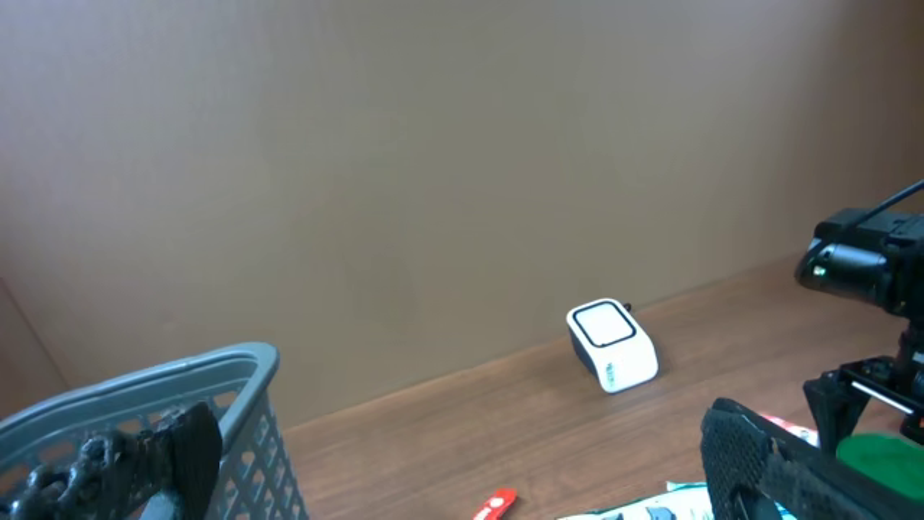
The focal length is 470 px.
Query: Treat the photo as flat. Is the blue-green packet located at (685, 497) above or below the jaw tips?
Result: below
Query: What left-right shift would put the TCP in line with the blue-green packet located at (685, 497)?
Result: right by 21.0cm
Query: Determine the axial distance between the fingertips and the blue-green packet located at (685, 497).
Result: 22.5cm
